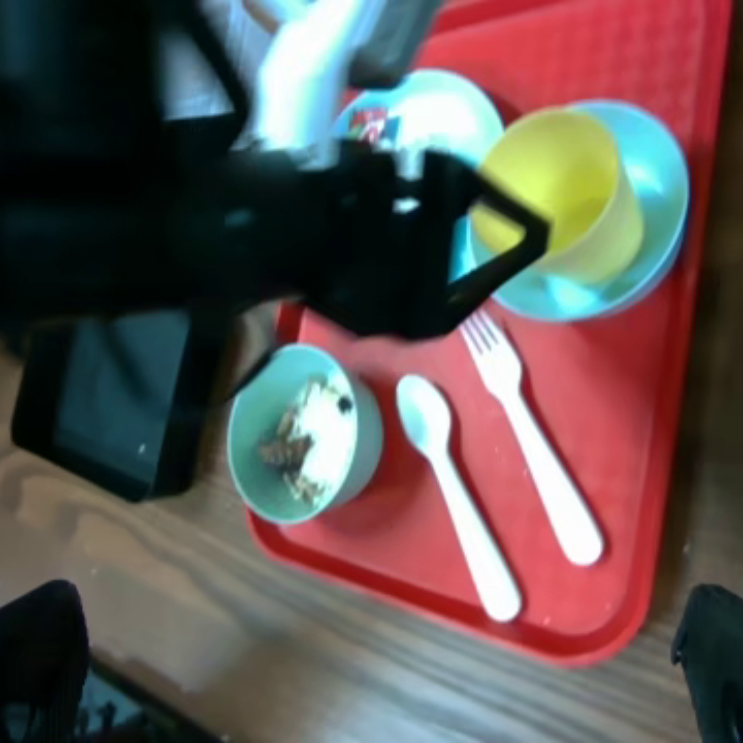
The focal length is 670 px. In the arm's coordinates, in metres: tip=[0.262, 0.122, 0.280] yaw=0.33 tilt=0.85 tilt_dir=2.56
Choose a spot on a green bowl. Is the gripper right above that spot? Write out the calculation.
Green bowl: pixel (300, 362)
Spot straight below the gripper: (720, 542)
Offset right in the image ≈ -0.261 m
Offset up in the image ≈ 0.119 m
Image right, in the arm's axes = (cos(yaw), sin(yaw)) = (cos(0.33), sin(0.33)) = (0.946, 0.324)
Image up, in the arm's axes = (-sin(yaw), cos(yaw)) = (-0.324, 0.946)
Move = offset right · image right + offset up · image up = -0.261 · (0.946, 0.324) + 0.119 · (-0.324, 0.946) = (-0.285, 0.028) m
Goal = tip + move = (0.262, 0.122) + (-0.285, 0.028) = (-0.023, 0.150) m
Distance to move = √((-0.285)² + 0.028²) = 0.286 m
Lined up (within 0.02 m)? 0.286 ≥ 0.02, so no
